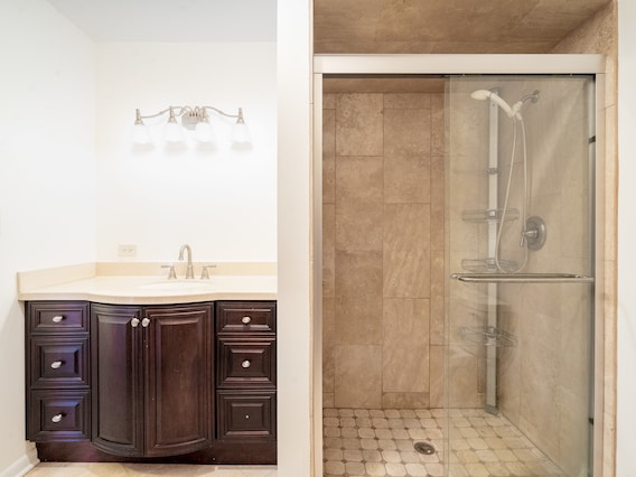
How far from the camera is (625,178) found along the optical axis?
4.19 ft

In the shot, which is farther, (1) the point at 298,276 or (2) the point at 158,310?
(2) the point at 158,310

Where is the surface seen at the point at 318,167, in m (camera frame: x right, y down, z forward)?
(0.00, -0.29, 1.33)

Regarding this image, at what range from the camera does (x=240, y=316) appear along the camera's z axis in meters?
1.73

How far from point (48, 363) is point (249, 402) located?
3.45ft

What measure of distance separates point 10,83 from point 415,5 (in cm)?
200

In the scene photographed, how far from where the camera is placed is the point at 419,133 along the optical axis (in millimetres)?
2225

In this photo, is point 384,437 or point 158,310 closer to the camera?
point 158,310

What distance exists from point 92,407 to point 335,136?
6.79ft

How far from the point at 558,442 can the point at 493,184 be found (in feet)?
3.83

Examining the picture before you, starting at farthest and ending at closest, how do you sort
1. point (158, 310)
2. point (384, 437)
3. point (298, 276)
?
1. point (384, 437)
2. point (158, 310)
3. point (298, 276)

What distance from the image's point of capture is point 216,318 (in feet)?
5.67

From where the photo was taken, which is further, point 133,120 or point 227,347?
point 133,120

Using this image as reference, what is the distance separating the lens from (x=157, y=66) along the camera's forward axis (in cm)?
225

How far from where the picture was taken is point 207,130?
2.25 meters

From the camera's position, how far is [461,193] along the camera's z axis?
56.7 inches

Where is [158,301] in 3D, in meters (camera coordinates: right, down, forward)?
(-0.78, 0.31, 1.63)

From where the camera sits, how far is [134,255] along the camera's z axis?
7.45 feet

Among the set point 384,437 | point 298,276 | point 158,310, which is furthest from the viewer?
point 384,437

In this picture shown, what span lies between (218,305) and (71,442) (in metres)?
1.08

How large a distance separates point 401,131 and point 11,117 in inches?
86.0

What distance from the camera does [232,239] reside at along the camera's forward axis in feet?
7.44

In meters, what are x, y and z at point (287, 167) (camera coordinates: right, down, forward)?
(-0.12, -0.27, 1.26)
